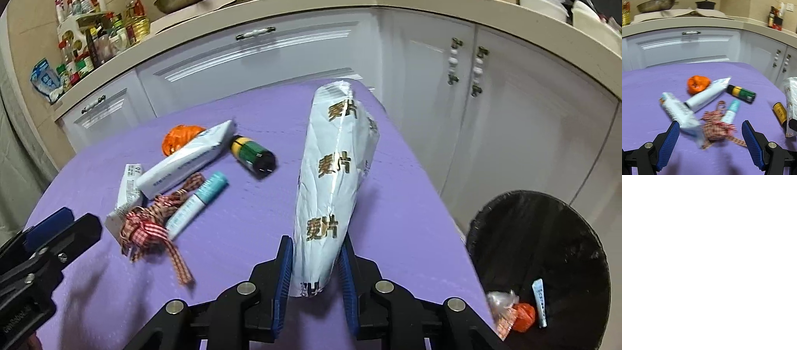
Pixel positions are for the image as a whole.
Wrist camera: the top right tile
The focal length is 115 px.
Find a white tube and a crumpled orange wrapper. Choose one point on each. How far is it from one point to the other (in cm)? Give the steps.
White tube: pixel (708, 94), depth ≈ 23.0 cm
Crumpled orange wrapper: pixel (698, 84), depth ≈ 24.9 cm
Gap across the image ≈ 3.2 cm
Depth gap = 24.9 - 23.0 = 1.9 cm
Distance = √(gap across the image² + depth gap²) = √(3.2² + 1.9²) = 3.7 cm
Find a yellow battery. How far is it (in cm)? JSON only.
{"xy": [780, 112], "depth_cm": 21.1}
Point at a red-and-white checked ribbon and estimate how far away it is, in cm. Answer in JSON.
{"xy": [718, 129], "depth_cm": 15.3}
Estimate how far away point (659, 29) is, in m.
0.525
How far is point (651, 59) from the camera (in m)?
0.610
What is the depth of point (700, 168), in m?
0.136
